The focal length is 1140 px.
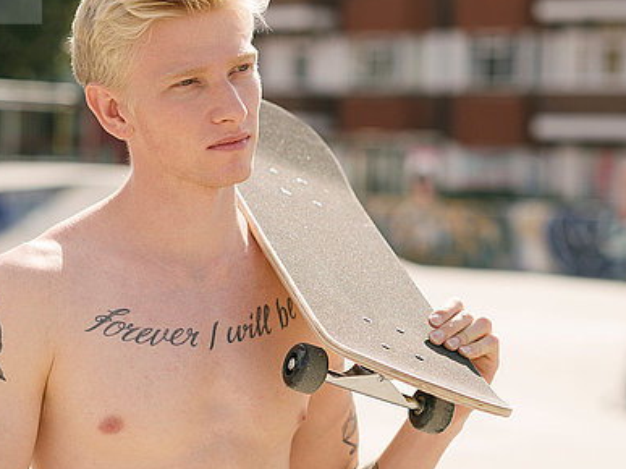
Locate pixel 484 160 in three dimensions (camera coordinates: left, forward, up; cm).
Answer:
(-580, 3875, 249)

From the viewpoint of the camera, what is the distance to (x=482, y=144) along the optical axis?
126ft

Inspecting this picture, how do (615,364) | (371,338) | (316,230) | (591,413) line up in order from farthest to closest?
1. (615,364)
2. (591,413)
3. (316,230)
4. (371,338)

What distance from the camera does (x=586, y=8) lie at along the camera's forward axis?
37.0 meters

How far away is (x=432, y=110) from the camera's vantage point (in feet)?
131

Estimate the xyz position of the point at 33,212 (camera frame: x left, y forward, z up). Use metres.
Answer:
(4.62, 18.70, 0.36)

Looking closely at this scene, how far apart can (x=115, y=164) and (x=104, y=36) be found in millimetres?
24350

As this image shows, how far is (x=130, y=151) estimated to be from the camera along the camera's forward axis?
6.28 feet

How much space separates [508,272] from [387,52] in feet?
73.0

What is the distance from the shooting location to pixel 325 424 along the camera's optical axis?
217cm

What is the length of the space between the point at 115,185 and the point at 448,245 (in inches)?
237

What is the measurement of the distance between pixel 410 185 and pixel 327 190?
36473 mm

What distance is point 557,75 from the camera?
3783cm

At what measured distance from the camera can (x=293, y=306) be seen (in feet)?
6.71

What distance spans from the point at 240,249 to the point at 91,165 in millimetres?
21500

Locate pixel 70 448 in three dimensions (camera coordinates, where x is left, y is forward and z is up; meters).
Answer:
(0.38, 1.78, -0.34)

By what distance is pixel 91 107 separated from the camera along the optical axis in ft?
6.16

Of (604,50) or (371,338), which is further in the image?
(604,50)

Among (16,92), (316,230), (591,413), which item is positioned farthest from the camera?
(16,92)

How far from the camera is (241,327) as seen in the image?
1949mm

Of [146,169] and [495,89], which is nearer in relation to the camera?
[146,169]

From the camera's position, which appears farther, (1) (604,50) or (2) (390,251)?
(1) (604,50)

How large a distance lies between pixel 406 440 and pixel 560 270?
56.5 feet
